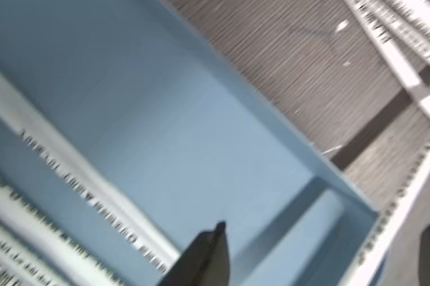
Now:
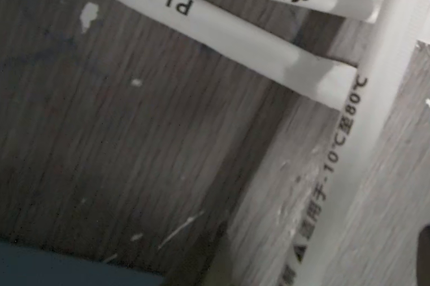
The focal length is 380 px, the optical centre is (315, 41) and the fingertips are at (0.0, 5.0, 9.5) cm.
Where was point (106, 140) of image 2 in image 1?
[322, 85]
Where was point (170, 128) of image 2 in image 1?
[350, 92]
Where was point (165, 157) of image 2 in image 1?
[342, 106]
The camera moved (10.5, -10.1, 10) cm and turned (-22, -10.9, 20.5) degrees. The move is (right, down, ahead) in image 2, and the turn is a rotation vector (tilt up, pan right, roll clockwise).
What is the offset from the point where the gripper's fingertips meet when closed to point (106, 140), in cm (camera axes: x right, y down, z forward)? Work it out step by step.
Same point in image 1: (322, 85)
Lens distortion: small
With the camera's turn undone = (322, 85) rotated by (22, 10.9, -20.5) degrees = (385, -81)
Parallax in x = 385 - 106 = 279 px
Pixels from centre = 385 - 315 = 70 px
Depth = (focal length × move right - pixels from centre × move ahead) / parallax = (380 × 10.5 - 70 × 10) / 279 = (3990 - 700) / 279 = 3290 / 279 = 11.8 cm
Right of the camera ≈ -6.5 cm
Down from the camera ≈ 2.9 cm
From the fingertips = (right, down, depth) - fingertips = (-6.5, 2.9, 11.8) - (0.0, 5.0, 9.5) = (-6.5, -2.1, 2.3) cm
Would the fingertips close on that exact spot? no
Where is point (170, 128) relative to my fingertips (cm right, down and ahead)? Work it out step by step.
Same point in image 1: (350, 92)
Lens distortion: small
With the camera's turn undone = (350, 92) rotated by (22, 10.9, -20.5) degrees = (416, -85)
Parallax in x = 416 - 170 = 246 px
Pixels from centre = 416 - 315 = 101 px
Depth = (focal length × move right - pixels from centre × move ahead) / parallax = (380 × 10.5 - 101 × 10) / 246 = (3990 - 1010) / 246 = 2980 / 246 = 12.1 cm
Right of the camera ≈ -4.6 cm
Down from the camera ≈ 2.6 cm
From the fingertips = (right, down, depth) - fingertips = (-4.6, 2.6, 12.1) - (0.0, 5.0, 9.5) = (-4.6, -2.4, 2.6) cm
Would the fingertips close on that exact spot? no
